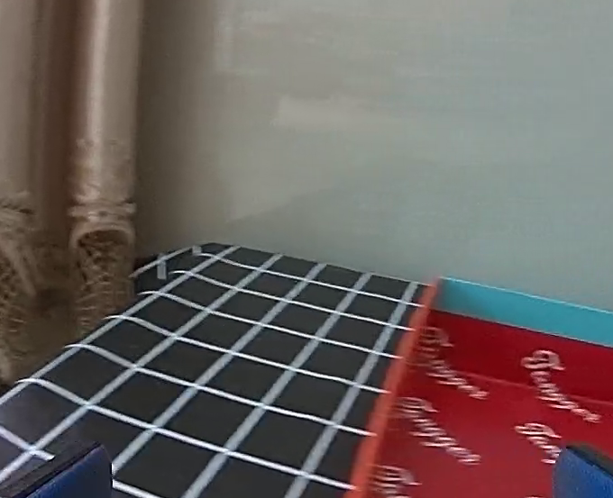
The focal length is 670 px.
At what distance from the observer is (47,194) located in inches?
22.62

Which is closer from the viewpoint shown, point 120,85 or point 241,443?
point 241,443

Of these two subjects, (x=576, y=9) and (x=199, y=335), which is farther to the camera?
(x=576, y=9)

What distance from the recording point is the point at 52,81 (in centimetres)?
55.3

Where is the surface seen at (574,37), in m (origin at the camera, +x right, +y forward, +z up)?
(0.220, 0.509, 0.179)

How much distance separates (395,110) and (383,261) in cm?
13.6

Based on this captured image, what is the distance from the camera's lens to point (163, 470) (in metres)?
0.28

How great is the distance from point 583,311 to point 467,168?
0.22 metres

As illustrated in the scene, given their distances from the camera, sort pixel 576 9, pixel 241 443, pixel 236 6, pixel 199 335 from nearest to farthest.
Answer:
pixel 241 443 → pixel 199 335 → pixel 576 9 → pixel 236 6

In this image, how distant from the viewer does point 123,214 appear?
1.981ft

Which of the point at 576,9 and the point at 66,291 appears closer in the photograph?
the point at 576,9

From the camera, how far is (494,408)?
1.185 feet

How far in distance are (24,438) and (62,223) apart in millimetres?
343

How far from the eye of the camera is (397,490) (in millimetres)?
283

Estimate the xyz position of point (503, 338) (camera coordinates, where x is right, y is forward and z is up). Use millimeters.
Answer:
(117, 388, -53)

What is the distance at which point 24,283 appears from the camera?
55.8 cm

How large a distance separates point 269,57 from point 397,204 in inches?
7.00

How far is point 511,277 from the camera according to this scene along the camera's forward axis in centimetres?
57.3

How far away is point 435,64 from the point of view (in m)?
0.55

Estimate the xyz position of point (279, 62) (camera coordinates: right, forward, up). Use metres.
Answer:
(-0.026, 0.593, 0.169)

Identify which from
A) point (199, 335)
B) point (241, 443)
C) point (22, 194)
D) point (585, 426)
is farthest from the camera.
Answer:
point (22, 194)

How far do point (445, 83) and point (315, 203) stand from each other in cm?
16.0

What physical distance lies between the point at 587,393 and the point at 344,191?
298mm
